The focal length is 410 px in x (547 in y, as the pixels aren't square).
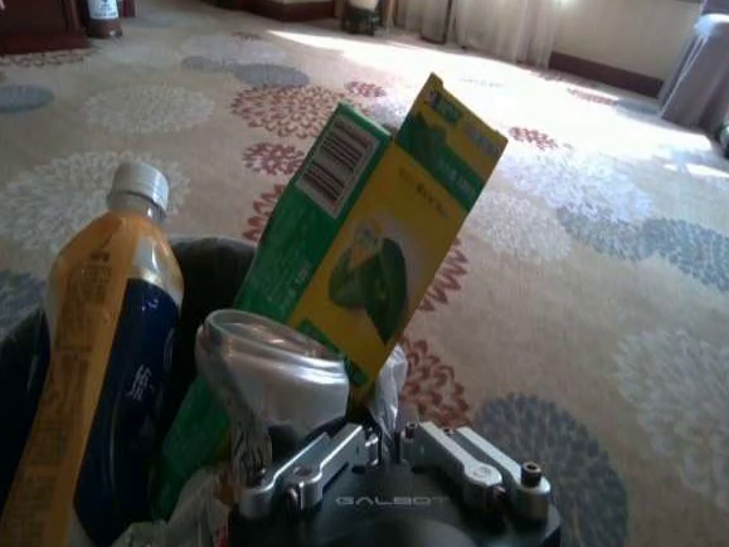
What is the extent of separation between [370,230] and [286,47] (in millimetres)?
2542

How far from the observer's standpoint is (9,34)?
1.70 m

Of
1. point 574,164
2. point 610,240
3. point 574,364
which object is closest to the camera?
point 574,364

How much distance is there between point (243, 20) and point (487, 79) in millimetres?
1693

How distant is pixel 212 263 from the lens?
23.1cm

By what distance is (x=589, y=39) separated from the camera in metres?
2.94

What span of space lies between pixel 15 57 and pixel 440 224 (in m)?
2.23

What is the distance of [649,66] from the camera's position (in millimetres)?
2810

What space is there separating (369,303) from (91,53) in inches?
89.06

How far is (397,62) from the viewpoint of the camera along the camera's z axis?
254.2cm

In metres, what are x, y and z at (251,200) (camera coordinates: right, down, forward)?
(-0.305, -0.148, 1.110)

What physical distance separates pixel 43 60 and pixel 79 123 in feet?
2.11

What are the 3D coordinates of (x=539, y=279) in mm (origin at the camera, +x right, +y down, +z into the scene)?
(434, 12, 1019)

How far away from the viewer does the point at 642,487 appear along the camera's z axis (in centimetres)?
63.9

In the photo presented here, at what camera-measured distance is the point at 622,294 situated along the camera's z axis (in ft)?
3.35

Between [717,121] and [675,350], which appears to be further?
[717,121]

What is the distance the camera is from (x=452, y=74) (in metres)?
2.45

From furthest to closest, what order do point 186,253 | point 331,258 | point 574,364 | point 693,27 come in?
point 693,27
point 574,364
point 186,253
point 331,258

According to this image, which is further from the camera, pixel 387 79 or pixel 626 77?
pixel 626 77

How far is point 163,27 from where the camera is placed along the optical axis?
95.66 inches

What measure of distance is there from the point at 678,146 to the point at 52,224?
253.3 cm

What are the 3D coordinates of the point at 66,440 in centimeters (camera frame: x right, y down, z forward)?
(-11.1, 4.7, 14.9)

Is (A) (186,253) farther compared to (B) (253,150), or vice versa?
(B) (253,150)
